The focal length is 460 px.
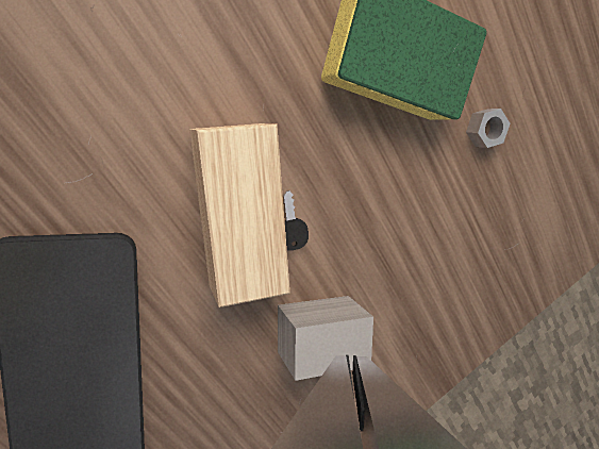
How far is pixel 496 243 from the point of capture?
14.98 inches

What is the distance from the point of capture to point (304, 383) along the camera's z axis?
347mm

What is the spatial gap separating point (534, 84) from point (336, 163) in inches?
6.96

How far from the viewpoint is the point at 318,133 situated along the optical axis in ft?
1.012

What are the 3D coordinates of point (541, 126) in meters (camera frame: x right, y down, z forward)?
(0.195, -0.079, 0.370)

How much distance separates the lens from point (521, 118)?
1.187ft

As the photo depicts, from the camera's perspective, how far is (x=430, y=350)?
0.382 metres

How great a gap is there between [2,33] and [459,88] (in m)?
0.265

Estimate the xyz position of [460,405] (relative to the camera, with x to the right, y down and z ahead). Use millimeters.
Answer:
(557, 629, 1564)

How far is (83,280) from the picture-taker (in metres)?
0.270

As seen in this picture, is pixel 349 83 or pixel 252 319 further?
pixel 252 319

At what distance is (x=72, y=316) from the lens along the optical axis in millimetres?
273

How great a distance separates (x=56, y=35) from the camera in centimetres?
24.8

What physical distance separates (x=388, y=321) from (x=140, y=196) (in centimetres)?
20.9

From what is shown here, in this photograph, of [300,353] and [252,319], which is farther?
[252,319]

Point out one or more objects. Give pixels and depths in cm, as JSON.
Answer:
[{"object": "key", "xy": [294, 226], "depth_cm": 31.3}, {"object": "block", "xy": [242, 211], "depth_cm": 26.1}, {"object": "nut", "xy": [495, 130], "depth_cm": 34.9}, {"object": "sponge", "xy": [402, 50], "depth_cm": 28.0}, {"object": "phone", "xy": [68, 352], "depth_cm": 27.6}]

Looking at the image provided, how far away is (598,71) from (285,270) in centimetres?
31.4
